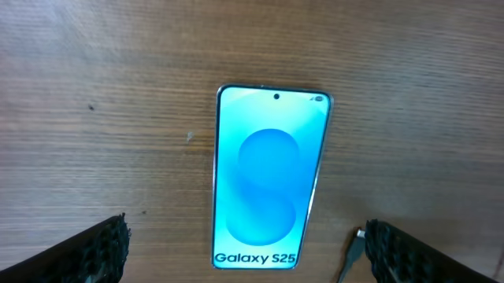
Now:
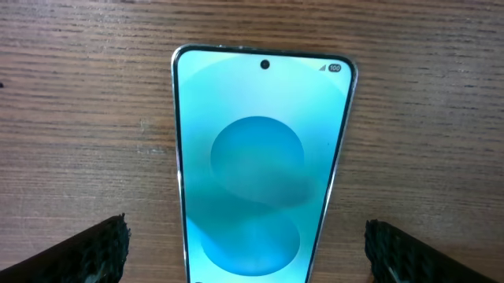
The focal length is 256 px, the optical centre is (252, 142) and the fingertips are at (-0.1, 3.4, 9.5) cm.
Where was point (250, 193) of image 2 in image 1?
[263, 182]
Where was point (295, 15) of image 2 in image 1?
[294, 65]
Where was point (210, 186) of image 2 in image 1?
[236, 177]
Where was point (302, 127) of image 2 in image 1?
[299, 136]
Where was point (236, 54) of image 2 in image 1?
[259, 90]
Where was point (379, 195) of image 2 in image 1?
[349, 182]
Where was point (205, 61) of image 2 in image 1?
[239, 94]
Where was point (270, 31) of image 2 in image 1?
[278, 75]
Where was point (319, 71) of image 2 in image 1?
[309, 101]
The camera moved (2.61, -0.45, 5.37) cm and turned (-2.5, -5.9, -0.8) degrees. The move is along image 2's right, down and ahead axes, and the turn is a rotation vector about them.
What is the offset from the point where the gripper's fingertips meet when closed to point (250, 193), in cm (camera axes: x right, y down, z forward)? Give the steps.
Match in image 1: (263, 182)
Lens distortion: small
Corrected for the turn = (263, 182) rotated by (2.5, 5.9, 0.8) degrees = (289, 171)
Shift in x = 289 - 250 = 39 px
Pixels from centre = 289 - 252 = 37 px
Depth = (focal length · move right - pixels from centre · move ahead) / shift = (256 · 2.61 - 37 · 5.37) / 39 = (668.16 - 198.69) / 39 = 469.47 / 39 = 12.0 cm
Right of the camera = (x - centre x) · depth / focal length = (250 - 252) · 12.0 / 256 = -0.1 cm
Down from the camera = (y - centre y) · depth / focal length = (193 - 142) · 12.0 / 256 = 2.4 cm
From the fingertips = (right, down, depth) - fingertips = (-0.1, 2.4, 12.0) - (-0.1, 3.4, 9.5) = (0.0, -1.0, 2.5) cm
Would the fingertips close on that exact spot? no
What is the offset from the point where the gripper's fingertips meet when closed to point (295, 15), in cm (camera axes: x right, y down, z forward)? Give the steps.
Match in image 1: (294, 65)
Lens distortion: small
Corrected for the turn = (294, 65) rotated by (2.5, 5.9, 0.8) degrees = (324, 52)
Shift in y = 52 - 15 = 37 px
Pixels from centre = 52 - 142 = -90 px
Depth = (focal length · move down - pixels from centre · move ahead) / shift = (256 · (-0.45) - (-90) · 5.37) / 37 = (-115.2 - (-483.3)) / 37 = 368.1 / 37 = 9.9 cm
Right of the camera = (x - centre x) · depth / focal length = (295 - 252) · 9.9 / 256 = 1.7 cm
Down from the camera = (y - centre y) · depth / focal length = (15 - 142) · 9.9 / 256 = -4.9 cm
From the fingertips = (right, down, depth) - fingertips = (1.7, -4.9, 9.9) - (-0.1, 3.4, 9.5) = (1.8, -8.3, 0.4) cm
Would the fingertips close on that exact spot? no
